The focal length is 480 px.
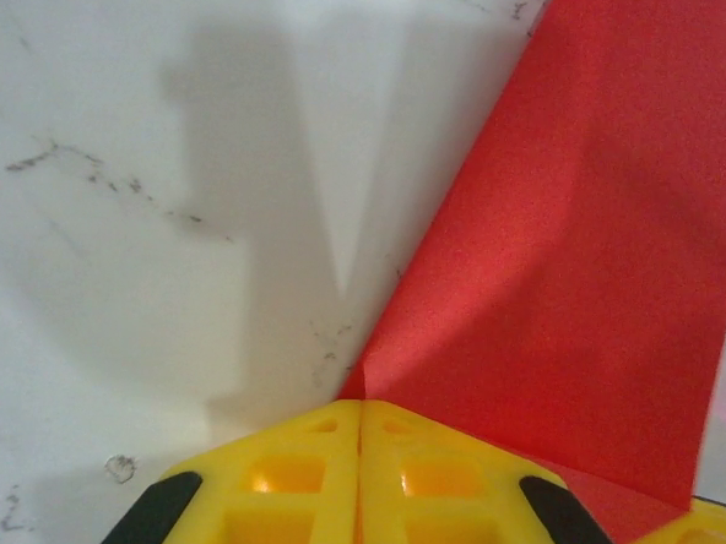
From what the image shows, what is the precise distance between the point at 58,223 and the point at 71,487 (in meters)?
0.041

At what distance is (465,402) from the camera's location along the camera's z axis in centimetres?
10.2

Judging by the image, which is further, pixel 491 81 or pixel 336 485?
pixel 491 81

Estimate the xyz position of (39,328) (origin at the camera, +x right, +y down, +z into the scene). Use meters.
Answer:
(-0.044, 0.008, 0.064)

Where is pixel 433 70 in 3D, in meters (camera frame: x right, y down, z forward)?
(0.012, -0.034, 0.080)

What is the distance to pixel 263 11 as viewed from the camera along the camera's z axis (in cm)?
6.6

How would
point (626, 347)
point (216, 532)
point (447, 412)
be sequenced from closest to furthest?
point (216, 532), point (447, 412), point (626, 347)

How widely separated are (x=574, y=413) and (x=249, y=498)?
0.299ft

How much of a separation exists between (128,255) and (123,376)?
19 millimetres

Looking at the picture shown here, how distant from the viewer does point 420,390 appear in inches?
3.77

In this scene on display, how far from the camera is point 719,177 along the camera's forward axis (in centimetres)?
12.1

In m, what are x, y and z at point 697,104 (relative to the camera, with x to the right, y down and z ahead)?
(0.077, -0.038, 0.111)

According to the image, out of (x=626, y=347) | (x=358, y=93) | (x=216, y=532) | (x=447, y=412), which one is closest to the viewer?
(x=216, y=532)

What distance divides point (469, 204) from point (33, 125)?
6.9 centimetres

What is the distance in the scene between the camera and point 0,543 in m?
0.070

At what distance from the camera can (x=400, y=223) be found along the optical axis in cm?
8.5

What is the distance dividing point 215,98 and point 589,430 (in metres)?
0.117

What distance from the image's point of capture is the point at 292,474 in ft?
0.231

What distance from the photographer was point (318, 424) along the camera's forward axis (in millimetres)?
79

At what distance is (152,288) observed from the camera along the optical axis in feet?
0.228

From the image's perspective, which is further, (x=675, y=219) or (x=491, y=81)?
(x=675, y=219)
